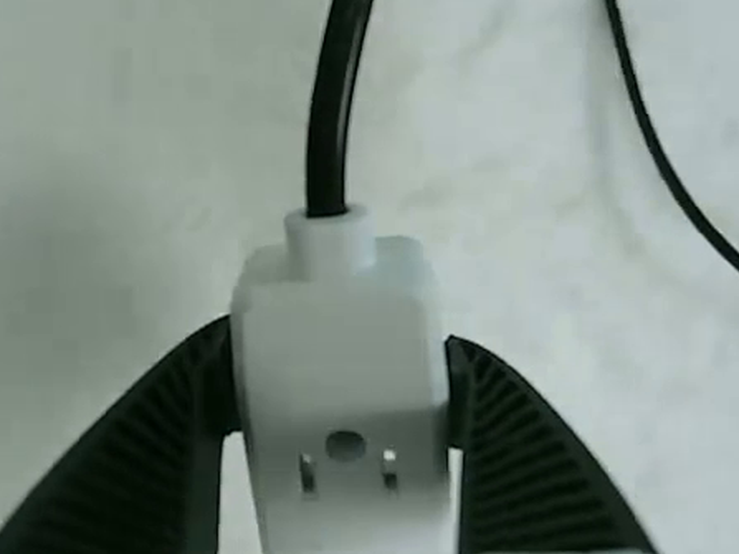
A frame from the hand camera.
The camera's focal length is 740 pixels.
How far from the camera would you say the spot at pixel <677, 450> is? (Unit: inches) Roughly 7.6 in.
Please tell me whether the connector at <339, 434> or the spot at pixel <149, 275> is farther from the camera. The spot at pixel <149, 275> is more distant.
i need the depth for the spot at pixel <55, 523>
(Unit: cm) 8.6 cm.
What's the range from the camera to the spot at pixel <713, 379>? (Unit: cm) The camera is 19.4 cm from the spot at pixel <713, 379>.
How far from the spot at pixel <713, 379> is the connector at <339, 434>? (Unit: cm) roughly 12.0 cm
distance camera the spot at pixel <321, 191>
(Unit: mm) 112 mm.
